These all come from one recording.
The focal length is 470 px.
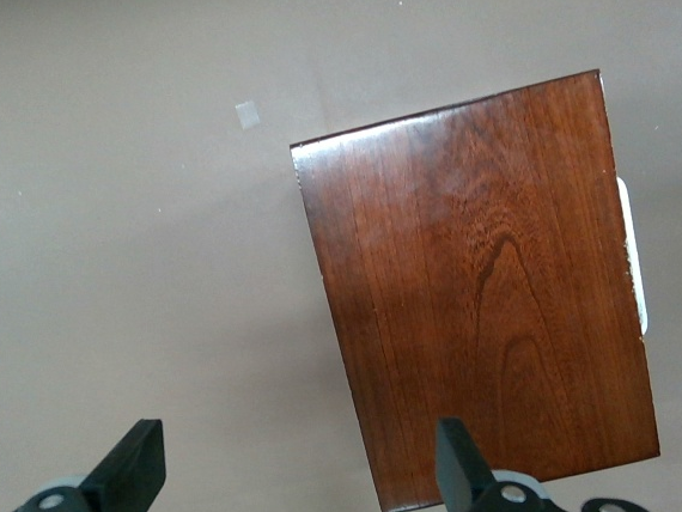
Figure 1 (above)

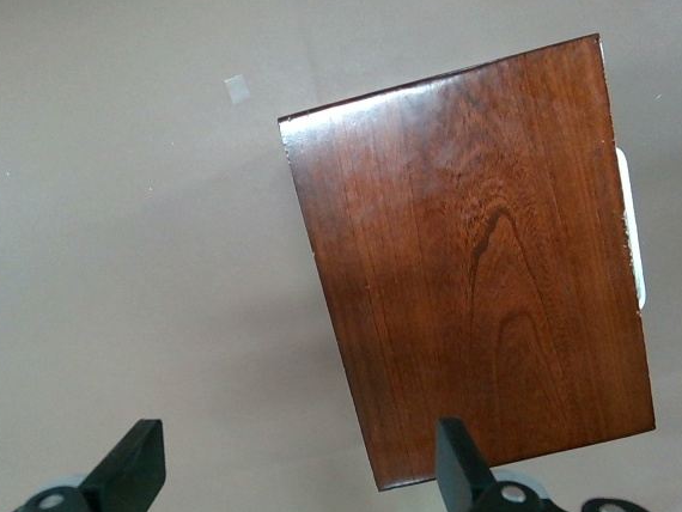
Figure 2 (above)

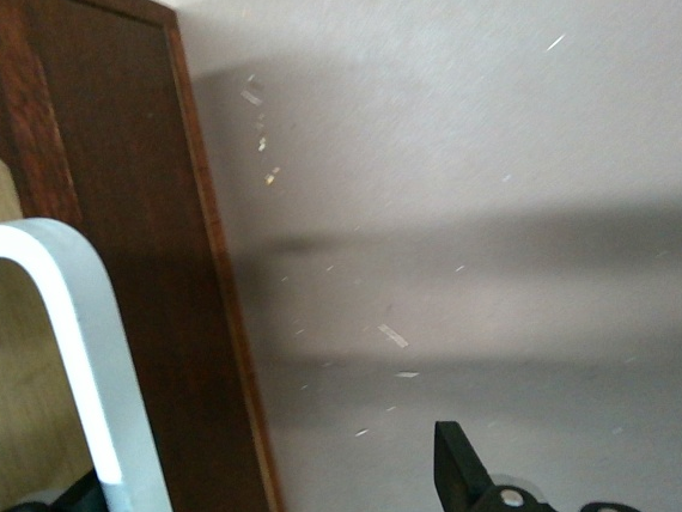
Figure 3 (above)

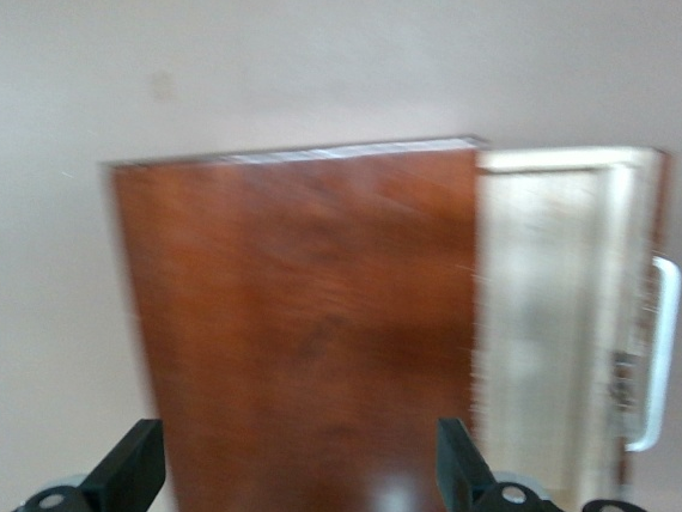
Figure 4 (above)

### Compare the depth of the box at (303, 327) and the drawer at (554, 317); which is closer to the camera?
box

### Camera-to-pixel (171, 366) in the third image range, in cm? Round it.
22

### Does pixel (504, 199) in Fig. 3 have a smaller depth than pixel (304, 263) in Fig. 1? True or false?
true

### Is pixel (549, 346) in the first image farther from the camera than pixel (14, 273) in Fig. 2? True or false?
false

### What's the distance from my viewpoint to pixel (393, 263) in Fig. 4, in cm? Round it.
31

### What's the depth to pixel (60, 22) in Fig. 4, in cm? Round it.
51

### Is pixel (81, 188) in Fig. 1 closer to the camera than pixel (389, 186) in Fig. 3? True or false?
false

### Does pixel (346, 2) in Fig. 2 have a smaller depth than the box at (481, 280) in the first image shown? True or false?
false

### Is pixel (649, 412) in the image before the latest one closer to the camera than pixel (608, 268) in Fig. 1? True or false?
true

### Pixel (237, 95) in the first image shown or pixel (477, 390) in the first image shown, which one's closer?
pixel (477, 390) in the first image shown

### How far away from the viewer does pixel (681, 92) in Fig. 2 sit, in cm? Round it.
56

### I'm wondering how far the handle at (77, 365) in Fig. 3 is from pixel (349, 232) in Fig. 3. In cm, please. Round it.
15

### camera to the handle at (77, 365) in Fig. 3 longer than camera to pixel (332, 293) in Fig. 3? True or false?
false

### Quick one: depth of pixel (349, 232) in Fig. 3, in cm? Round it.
24

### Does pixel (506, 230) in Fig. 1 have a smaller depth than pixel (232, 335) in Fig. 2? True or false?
true

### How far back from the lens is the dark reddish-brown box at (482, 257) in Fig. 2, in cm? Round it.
39

